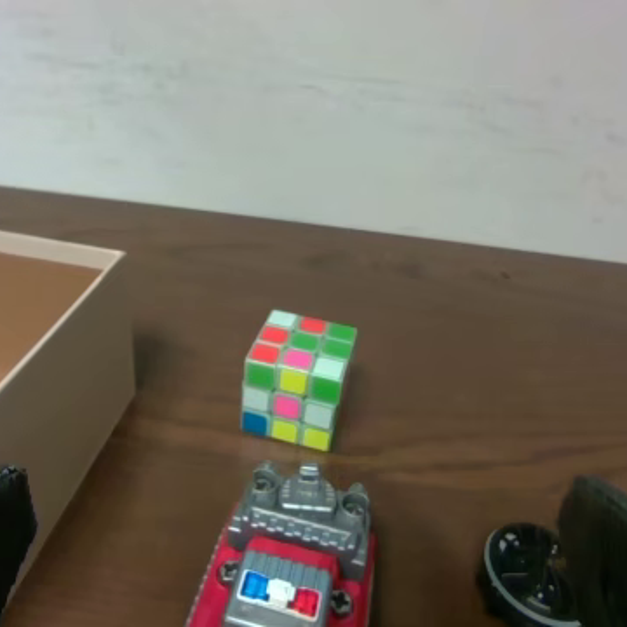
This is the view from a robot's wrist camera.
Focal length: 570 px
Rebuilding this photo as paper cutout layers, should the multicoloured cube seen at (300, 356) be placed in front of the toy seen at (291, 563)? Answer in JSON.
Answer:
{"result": "no"}
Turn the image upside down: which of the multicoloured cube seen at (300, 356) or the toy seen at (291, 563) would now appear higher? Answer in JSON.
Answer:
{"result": "the toy"}
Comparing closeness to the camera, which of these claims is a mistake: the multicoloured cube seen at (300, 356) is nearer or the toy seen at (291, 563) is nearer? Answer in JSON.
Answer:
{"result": "the multicoloured cube is nearer"}
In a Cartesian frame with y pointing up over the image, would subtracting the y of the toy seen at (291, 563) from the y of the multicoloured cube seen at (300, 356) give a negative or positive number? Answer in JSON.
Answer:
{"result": "positive"}
